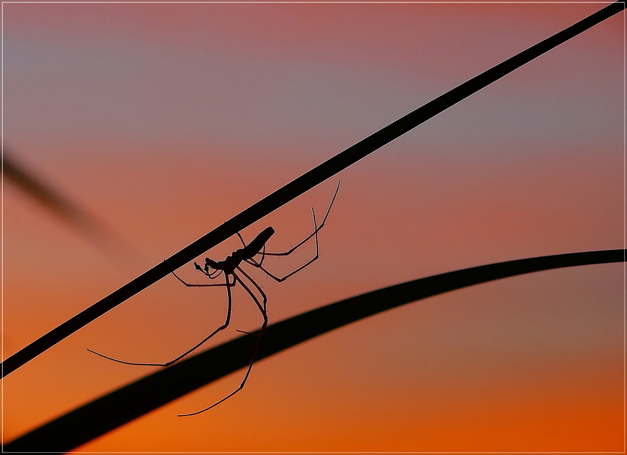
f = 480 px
From where the picture was taken, the daddy longlegs spider @ column 230, row 270 is about 9 centimetres away.
From where the picture was taken, point column 213, row 366 is about 5 centimetres away.
From where the picture was taken, point column 509, row 268 is about 5 centimetres away.
In the real scene, the daddy longlegs spider @ column 230, row 270 and point column 509, row 268 are separated by 5 centimetres, point to point.
